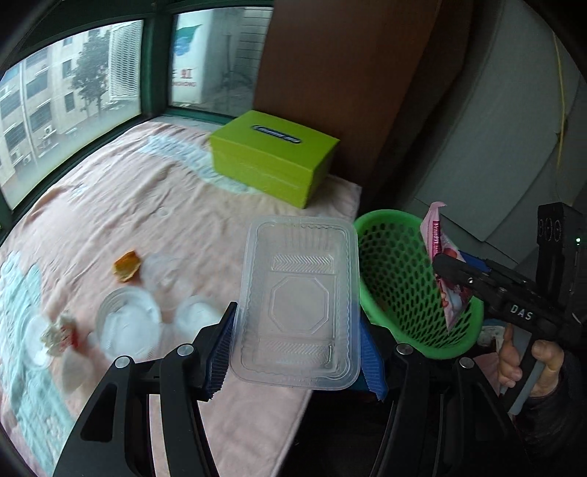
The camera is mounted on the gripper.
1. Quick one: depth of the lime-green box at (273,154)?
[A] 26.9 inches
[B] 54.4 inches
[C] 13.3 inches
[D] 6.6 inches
[C]
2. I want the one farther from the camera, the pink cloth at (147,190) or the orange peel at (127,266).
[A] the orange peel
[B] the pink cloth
[B]
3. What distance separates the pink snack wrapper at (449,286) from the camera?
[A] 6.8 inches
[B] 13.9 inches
[A]
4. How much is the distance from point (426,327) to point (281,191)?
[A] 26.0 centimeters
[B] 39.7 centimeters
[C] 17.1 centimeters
[B]
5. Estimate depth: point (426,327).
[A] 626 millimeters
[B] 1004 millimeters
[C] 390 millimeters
[C]
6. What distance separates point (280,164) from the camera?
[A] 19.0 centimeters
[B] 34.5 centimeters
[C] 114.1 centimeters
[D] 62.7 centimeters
[B]
